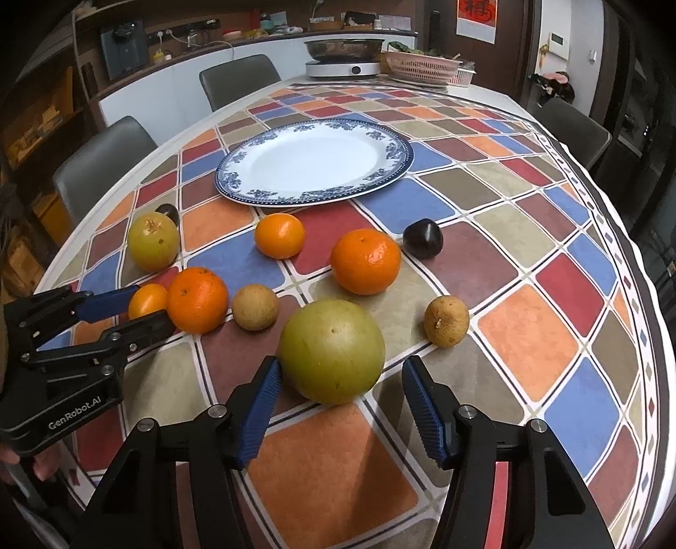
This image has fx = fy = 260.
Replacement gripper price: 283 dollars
Which one's nearer, the plate seen at (254, 194) or pixel (391, 148)?
plate seen at (254, 194)

Need to know the nearer one: the brown fruit seen at (447, 321) or the large green fruit seen at (332, 353).
large green fruit

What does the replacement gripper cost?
283 dollars

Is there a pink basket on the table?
Yes, there is.

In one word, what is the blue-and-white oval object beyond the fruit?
Plate

Work out whether pixel (154, 111) or pixel (439, 77) is the more distant one.
pixel (154, 111)

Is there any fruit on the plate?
No, the plate is empty.

The dark fruit seen at (423, 239) — depth in m? Number only.
0.161

